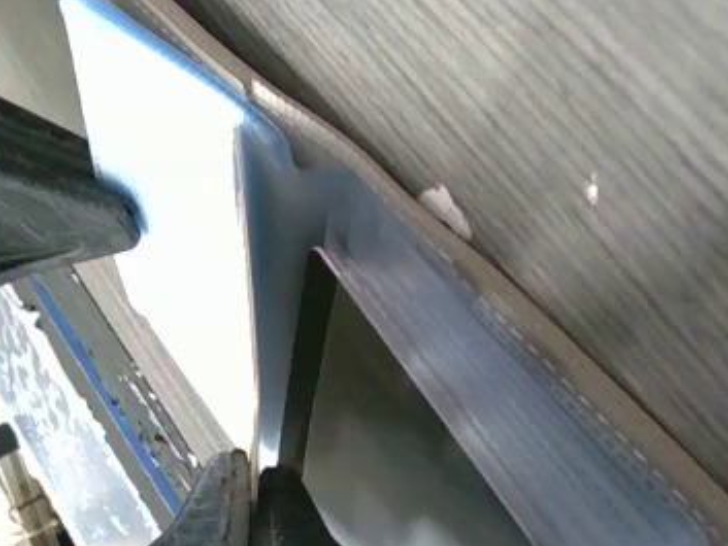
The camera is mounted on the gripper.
- For this image, determine the depth of the spot at pixel (623,83).
(A) 19.5 cm
(B) 9.1 cm
- (B) 9.1 cm
- the camera and the spot at pixel (413,229) less than 9 cm apart?
(A) Yes
(B) No
- (B) No
- How long would a straight line from the spot at pixel (580,388) to the spot at pixel (623,83) be?
(A) 3.7 cm
(B) 1.8 cm
- (A) 3.7 cm
- In terms of distance to the camera, which is greater: the spot at pixel (347,343) or the spot at pixel (11,437)?
(A) the spot at pixel (11,437)
(B) the spot at pixel (347,343)
- (A) the spot at pixel (11,437)
- Estimate depth: the spot at pixel (547,384).
(A) 5.3 cm
(B) 24.8 cm
(C) 11.5 cm
(D) 53.5 cm
- (C) 11.5 cm
- The spot at pixel (95,485) vs the spot at pixel (580,388), which is nearer the lens?
(A) the spot at pixel (580,388)
(B) the spot at pixel (95,485)
- (A) the spot at pixel (580,388)
